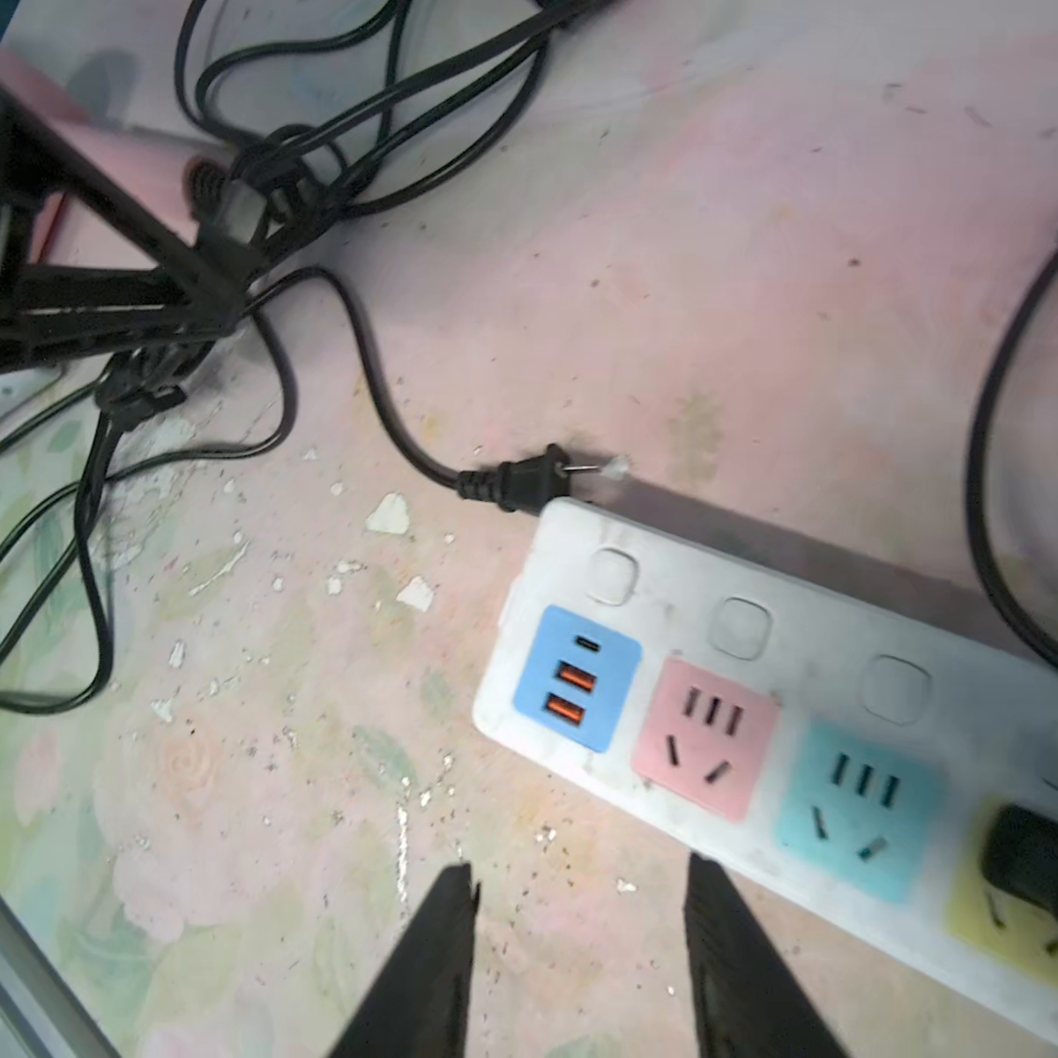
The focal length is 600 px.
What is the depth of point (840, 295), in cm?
20.9
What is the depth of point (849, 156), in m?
0.22
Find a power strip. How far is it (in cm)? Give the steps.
Pixel: (799, 729)
Opposite edges: (829, 919), (977, 644)
Apparent size = √((977 - 829)² + (919 - 644)²) = 312 px
Real size ≈ 7.7 cm
Distance from the camera = focal length · real size / apparent size = 600 · 7.7 / 312 = 14.8 cm
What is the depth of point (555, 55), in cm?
26.8
